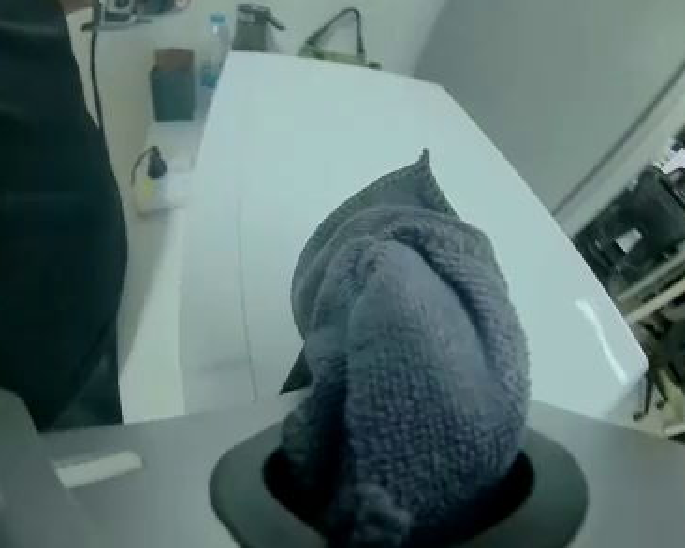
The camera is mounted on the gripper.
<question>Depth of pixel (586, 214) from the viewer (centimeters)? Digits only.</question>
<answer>36.4</answer>
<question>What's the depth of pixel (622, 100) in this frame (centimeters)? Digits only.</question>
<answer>25.3</answer>
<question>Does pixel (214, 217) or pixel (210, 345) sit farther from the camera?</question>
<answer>pixel (214, 217)</answer>
